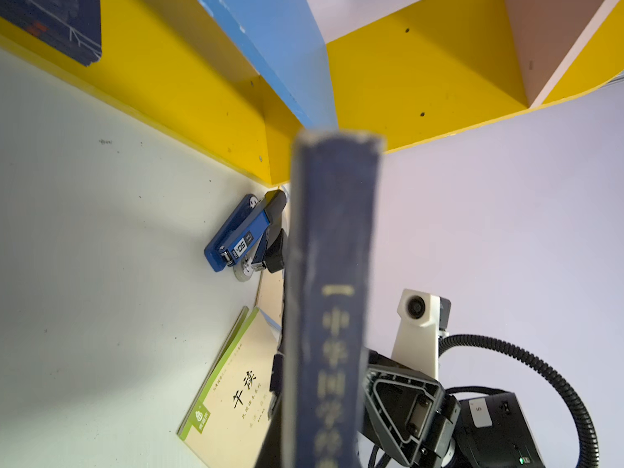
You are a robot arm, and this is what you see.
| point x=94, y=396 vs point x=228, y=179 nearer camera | point x=94, y=396 |
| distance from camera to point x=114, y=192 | 24.4 cm |
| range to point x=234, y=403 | 33.6 cm |
